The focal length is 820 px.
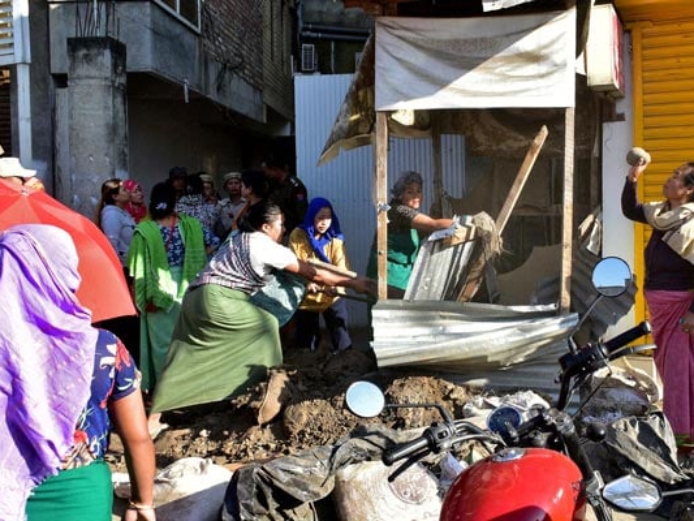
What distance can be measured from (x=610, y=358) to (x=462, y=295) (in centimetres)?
309

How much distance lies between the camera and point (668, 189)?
16.0ft

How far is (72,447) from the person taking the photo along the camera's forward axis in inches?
91.8

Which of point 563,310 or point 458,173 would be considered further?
point 458,173

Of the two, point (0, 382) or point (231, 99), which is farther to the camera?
point (231, 99)

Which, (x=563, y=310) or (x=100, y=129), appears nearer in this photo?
(x=563, y=310)

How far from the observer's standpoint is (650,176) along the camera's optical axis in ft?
20.3

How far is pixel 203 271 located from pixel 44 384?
138 inches

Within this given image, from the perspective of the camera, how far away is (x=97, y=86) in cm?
872

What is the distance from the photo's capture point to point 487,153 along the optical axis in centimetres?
677

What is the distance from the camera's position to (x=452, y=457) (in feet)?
14.0

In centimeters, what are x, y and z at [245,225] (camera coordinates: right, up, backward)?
(-69, 24, -559)

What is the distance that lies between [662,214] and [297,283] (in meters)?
2.49

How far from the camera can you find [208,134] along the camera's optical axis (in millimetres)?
14729

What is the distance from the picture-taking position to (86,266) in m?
2.99

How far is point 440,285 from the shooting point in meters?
5.53

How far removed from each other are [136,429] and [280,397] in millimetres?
2893

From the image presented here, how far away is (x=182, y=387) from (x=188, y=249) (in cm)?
147

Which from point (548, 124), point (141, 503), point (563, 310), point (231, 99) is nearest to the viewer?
point (141, 503)

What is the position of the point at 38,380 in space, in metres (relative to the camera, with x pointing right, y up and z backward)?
(-0.81, -0.32, -2.17)

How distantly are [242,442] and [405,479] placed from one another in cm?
144

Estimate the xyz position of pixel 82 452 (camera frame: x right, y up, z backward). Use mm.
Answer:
(-766, -557, -2388)

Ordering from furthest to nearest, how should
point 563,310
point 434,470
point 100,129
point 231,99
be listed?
point 231,99
point 100,129
point 563,310
point 434,470
